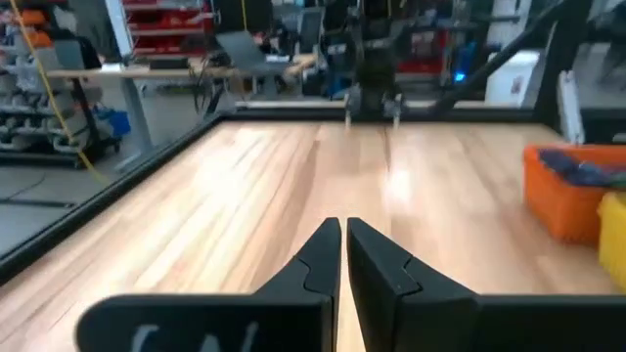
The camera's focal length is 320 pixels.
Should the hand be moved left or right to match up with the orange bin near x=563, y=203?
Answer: right
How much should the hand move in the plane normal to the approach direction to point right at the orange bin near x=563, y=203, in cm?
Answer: right 23.9 cm / down 7.6 cm
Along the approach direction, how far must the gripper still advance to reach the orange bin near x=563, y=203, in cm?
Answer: 19.2 cm
